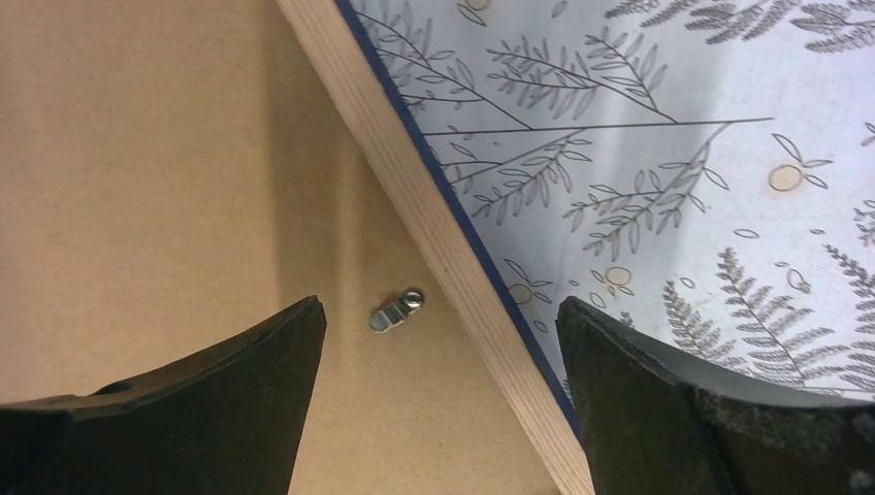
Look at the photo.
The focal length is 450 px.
> the depth at the small metal clip?
6.3 inches.
